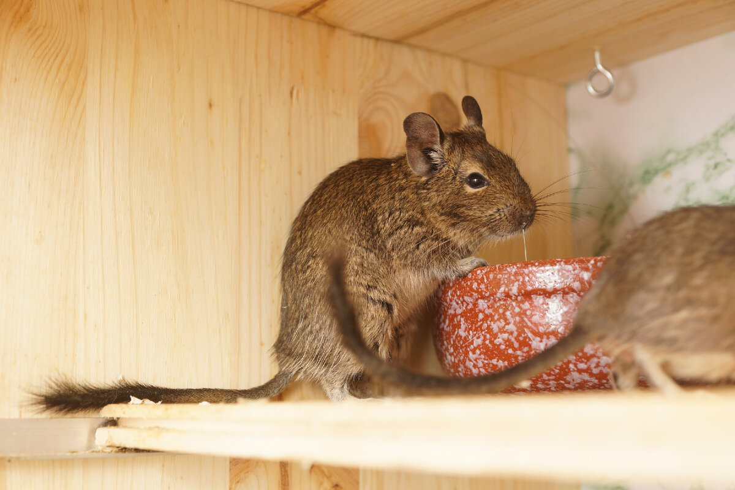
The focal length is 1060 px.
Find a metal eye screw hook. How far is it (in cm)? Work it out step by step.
Location: (604, 73)
Edges: (596, 49), (602, 96)
Apparent size = sqrt((602 - 596)**2 + (96 - 49)**2) = 47 px
True size ~ 2.2 cm
Distance = focal length * true size / apparent size = 1060 * 2.2 / 47 = 49.6 cm
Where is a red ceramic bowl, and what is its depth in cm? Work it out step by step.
Location: (519, 321)
Edges: (440, 320), (609, 358)
Apparent size = sqrt((609 - 440)**2 + (358 - 320)**2) = 173 px
True size ~ 6.0 cm
Distance = focal length * true size / apparent size = 1060 * 6.0 / 173 = 36.8 cm
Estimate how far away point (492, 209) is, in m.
0.423
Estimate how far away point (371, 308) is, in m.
0.402
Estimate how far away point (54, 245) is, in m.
0.382
